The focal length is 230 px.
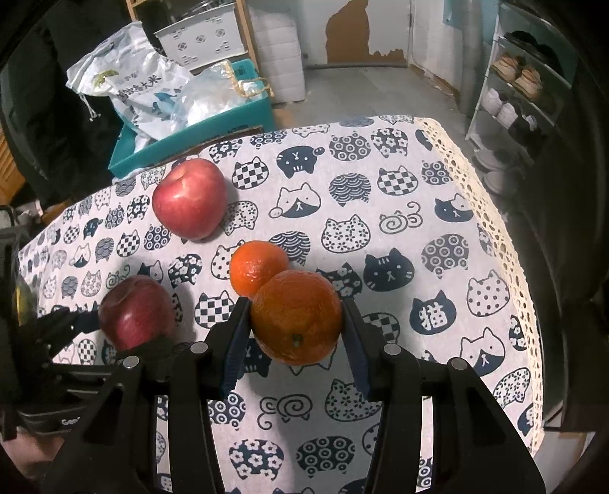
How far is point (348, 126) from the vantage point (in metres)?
0.227

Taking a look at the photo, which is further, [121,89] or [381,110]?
[381,110]

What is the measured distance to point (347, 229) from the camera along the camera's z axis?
0.200 m

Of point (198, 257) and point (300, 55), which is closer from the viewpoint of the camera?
point (198, 257)

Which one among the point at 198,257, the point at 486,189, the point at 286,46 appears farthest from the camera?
the point at 286,46

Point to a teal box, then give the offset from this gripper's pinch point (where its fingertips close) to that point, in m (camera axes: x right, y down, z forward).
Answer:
(198, 129), offset (-0.169, -0.240, 0.221)

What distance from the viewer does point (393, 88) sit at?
969mm

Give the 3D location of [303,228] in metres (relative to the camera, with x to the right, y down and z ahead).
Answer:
(0.008, -0.016, 0.209)

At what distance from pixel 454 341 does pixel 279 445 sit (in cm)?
14.9

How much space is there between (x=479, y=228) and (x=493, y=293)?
0.057 m

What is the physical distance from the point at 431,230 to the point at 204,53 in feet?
2.173

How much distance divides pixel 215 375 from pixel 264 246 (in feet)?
0.355

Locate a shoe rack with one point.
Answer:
(522,87)

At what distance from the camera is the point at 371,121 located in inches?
8.89

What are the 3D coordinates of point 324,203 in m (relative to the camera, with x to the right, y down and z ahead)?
(0.028, -0.040, 0.216)

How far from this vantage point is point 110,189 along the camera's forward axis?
0.253 meters

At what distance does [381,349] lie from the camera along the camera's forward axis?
0.076m

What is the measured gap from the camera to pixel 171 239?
226mm

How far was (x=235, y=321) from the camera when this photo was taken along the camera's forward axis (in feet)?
0.309

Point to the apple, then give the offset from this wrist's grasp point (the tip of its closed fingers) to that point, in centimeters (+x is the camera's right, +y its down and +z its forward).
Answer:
[189,198], offset (-8.3, -7.4, 4.1)

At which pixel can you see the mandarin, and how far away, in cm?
(256, 268), 15.6 cm
